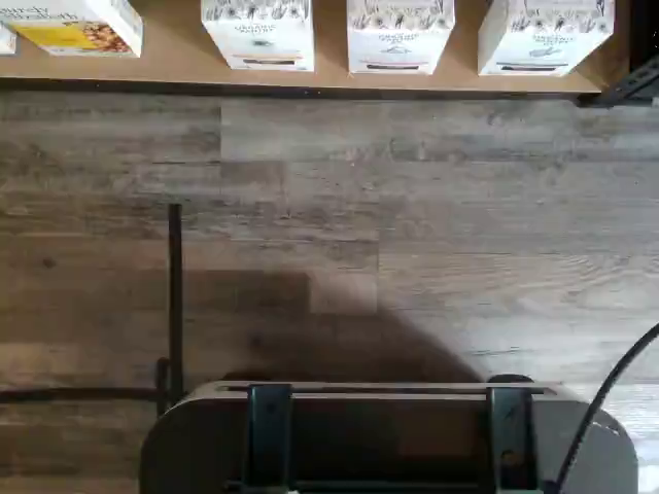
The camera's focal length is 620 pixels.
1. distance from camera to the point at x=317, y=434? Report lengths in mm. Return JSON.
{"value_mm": 620}
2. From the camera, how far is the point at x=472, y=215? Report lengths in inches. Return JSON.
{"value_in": 37.6}
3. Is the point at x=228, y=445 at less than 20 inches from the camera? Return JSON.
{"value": false}
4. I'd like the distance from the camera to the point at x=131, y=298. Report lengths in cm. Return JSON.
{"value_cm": 97.0}
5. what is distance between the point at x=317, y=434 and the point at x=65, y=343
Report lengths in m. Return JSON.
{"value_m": 0.537}
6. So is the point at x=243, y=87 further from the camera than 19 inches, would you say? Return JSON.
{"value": true}
